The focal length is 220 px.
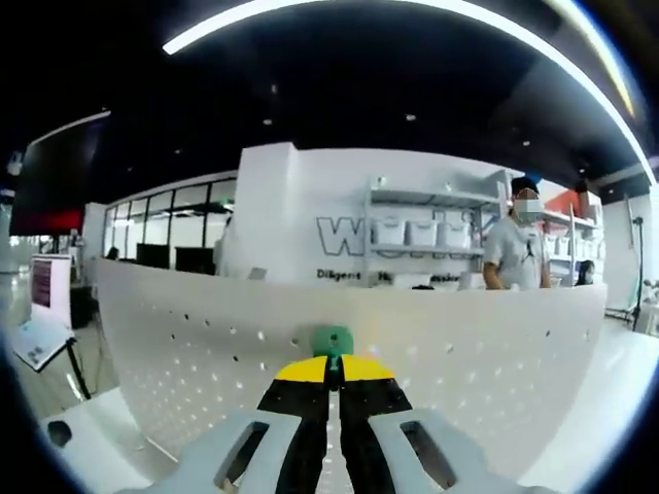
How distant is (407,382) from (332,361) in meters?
0.06

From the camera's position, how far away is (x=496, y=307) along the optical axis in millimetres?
118

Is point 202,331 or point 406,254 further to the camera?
point 406,254

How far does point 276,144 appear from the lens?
2.55 metres

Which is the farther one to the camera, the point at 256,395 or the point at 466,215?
the point at 466,215

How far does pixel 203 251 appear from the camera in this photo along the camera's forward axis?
2.68 meters

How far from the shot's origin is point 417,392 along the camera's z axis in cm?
12.4

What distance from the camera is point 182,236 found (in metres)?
3.51

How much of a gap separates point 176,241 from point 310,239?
116.36 inches

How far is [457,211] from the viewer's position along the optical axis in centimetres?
243.9

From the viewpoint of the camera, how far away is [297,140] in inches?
99.51

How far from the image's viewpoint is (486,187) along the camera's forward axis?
2.21 m

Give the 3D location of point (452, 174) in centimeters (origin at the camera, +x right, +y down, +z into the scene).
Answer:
(157.3, -106.4, 243.7)

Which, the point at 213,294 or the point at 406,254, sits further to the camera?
the point at 406,254

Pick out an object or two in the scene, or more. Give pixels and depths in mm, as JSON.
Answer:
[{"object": "perforated mounting plate", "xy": [432, 359], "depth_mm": 123}, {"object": "green hook assembly", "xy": [332, 340], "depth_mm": 125}]

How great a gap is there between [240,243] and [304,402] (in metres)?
2.73

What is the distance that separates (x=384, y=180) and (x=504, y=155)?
6.443ft

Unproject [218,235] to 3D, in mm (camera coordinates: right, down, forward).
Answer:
(-1981, -342, 3400)
